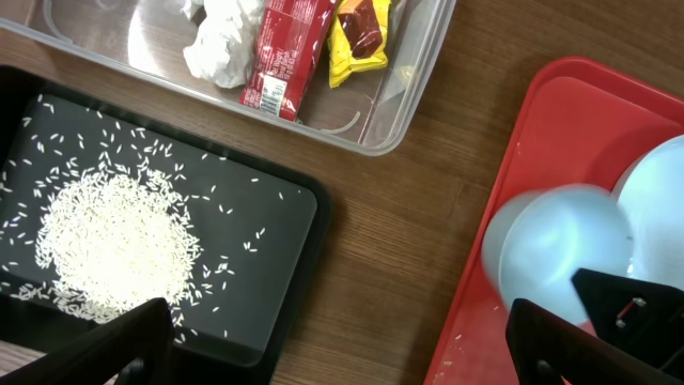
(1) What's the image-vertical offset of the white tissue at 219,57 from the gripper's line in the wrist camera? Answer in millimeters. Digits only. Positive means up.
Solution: 52
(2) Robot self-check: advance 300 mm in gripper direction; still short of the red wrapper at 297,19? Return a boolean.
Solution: False
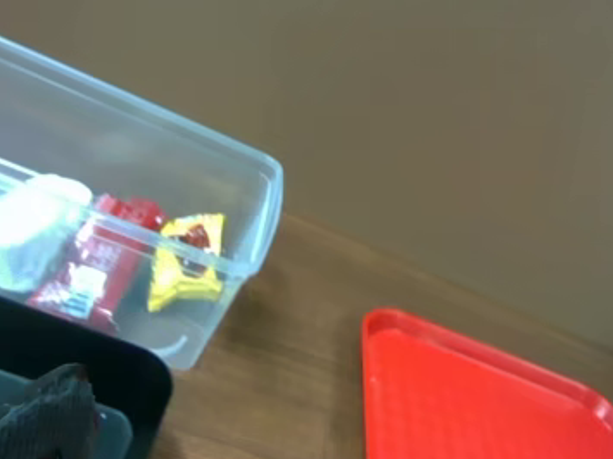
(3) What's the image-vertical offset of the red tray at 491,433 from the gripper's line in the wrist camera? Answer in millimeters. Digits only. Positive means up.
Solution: -307
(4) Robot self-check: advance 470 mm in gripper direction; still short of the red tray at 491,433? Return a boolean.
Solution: False
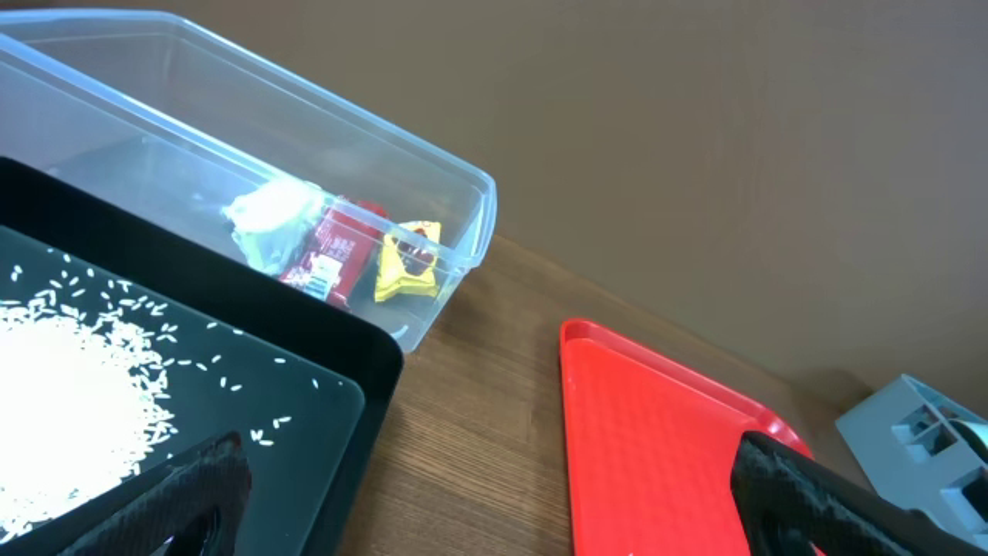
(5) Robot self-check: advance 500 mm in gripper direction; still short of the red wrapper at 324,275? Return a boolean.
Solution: False
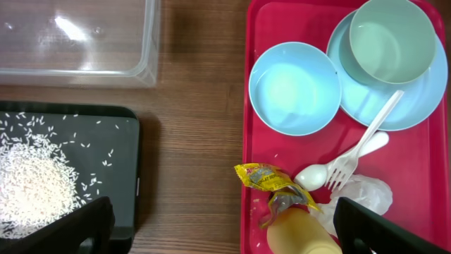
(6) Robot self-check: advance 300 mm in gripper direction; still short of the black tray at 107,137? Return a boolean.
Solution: False
